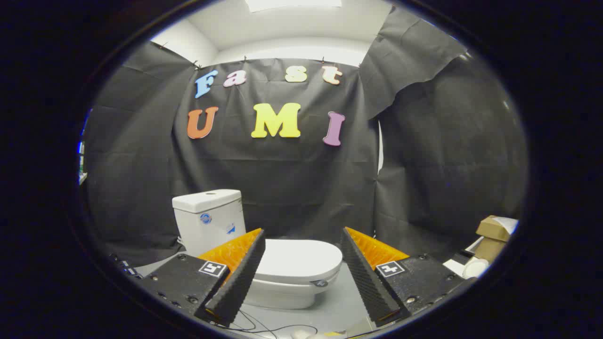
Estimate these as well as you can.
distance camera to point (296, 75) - 1148 mm
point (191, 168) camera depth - 1089 mm
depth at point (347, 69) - 1162 mm
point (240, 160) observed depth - 1158 mm
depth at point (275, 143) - 1168 mm
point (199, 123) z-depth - 1109 mm
